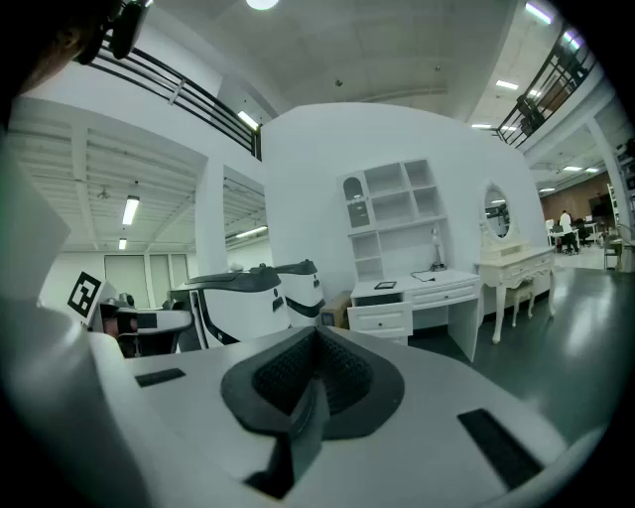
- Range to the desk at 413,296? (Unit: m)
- 0.9 m.
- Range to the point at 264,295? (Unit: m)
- 0.7 m.
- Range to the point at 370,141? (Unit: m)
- 1.6 m.
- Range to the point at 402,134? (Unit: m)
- 1.4 m.
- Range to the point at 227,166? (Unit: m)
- 1.6 m.
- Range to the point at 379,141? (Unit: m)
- 1.5 m.
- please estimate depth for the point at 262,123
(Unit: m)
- 2.4 m.
